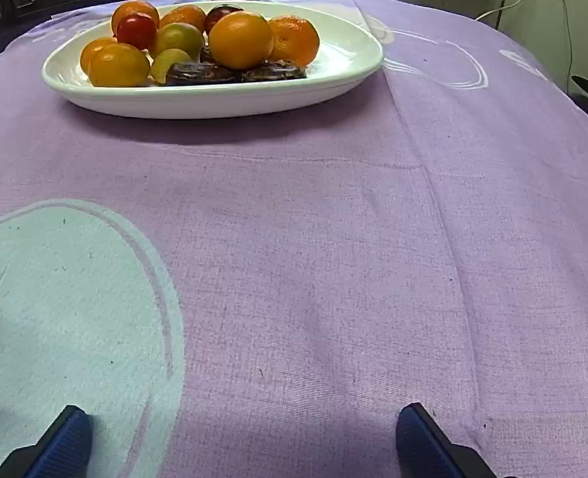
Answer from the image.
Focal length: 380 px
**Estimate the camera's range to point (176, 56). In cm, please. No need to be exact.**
~23cm.

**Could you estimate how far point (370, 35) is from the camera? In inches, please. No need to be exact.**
~11in.

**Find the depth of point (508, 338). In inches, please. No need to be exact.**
~5in.

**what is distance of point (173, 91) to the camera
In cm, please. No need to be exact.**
~17cm.

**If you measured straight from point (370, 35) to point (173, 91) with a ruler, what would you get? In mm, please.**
~192mm.

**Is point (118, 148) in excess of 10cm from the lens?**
Yes.

